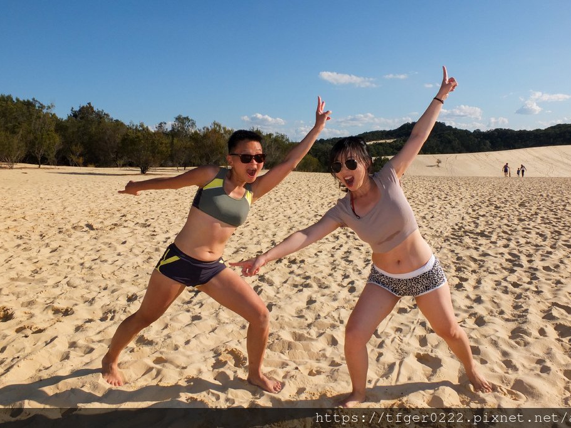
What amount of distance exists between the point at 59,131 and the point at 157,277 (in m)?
42.7

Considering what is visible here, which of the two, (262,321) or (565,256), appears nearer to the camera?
(262,321)

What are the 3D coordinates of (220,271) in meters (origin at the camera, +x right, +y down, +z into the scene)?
(-0.46, 0.41, 2.85)

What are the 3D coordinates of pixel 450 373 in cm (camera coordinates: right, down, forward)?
(133, 128, 318)

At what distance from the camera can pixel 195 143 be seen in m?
31.9

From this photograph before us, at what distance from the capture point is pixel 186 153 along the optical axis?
3646 centimetres

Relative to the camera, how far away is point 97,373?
321cm

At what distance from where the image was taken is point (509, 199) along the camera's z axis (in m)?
14.8

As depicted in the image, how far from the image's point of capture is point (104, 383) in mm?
3075

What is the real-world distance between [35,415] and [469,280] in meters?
5.07

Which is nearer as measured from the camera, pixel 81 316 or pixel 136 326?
pixel 136 326

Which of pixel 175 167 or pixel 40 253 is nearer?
pixel 40 253

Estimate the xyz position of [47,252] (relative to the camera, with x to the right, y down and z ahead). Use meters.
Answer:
(-3.94, 0.65, 6.83)

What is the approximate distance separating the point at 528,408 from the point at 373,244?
5.05 feet

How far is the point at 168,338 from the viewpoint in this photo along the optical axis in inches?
152

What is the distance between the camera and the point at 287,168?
2995 mm

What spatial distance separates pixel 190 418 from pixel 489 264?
17.2 feet

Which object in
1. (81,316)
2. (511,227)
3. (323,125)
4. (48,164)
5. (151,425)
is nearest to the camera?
(151,425)

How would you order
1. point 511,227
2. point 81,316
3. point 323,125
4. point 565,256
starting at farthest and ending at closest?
point 511,227, point 565,256, point 81,316, point 323,125

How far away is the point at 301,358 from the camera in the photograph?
139 inches

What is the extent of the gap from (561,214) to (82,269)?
11622 millimetres

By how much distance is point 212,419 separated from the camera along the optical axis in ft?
8.78

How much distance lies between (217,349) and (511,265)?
4.85 metres
